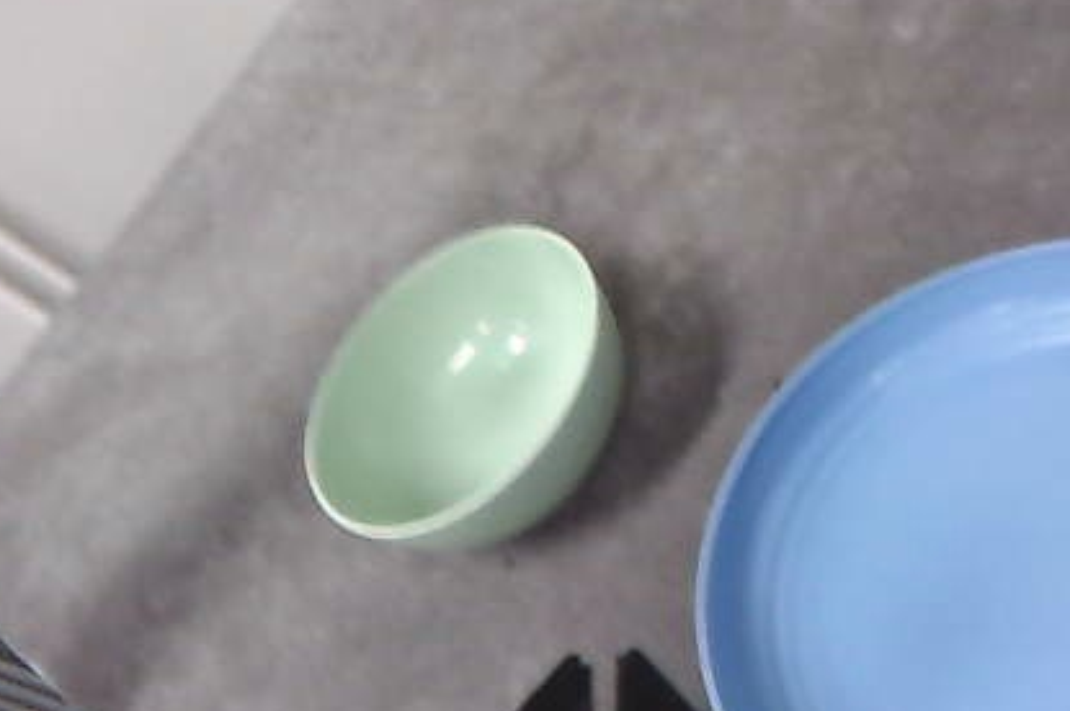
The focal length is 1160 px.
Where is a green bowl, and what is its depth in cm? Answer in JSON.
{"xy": [465, 398], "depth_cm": 49.7}
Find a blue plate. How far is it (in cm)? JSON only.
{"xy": [1050, 573], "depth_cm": 32.4}
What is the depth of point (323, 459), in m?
0.46
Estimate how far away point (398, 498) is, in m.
0.47
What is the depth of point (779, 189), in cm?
46.3
